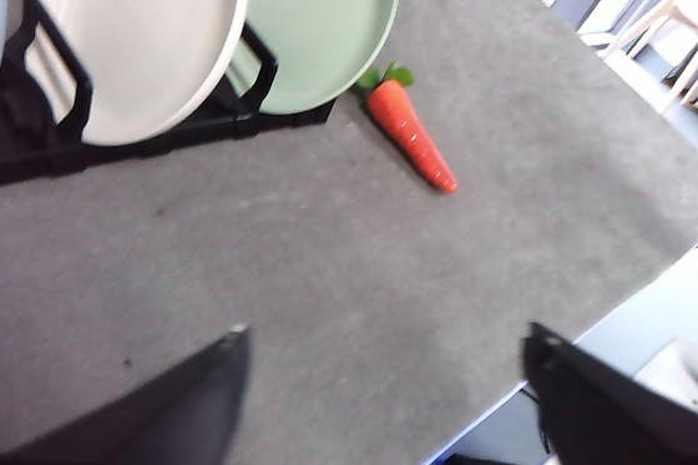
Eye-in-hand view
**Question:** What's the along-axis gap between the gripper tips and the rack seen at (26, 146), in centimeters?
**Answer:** 27.7

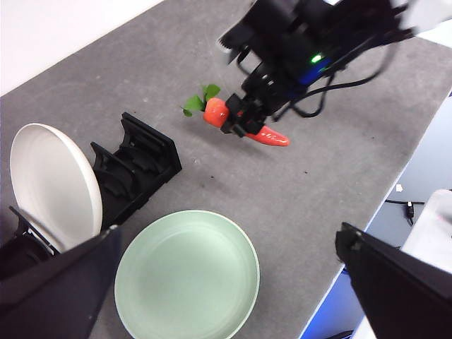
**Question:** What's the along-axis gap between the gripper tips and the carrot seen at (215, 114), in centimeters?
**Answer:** 37.3

